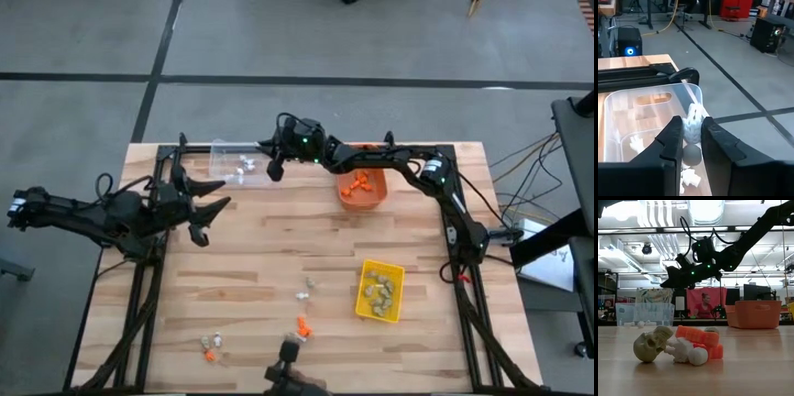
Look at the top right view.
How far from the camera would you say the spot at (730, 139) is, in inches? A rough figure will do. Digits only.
3
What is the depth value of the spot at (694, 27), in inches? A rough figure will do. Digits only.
172
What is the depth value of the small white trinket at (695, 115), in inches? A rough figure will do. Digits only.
4
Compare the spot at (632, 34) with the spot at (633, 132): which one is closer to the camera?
spot at (633, 132)
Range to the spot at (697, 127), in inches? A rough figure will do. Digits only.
4
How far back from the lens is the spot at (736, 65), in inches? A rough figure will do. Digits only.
110
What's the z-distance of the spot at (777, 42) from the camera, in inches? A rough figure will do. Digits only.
131
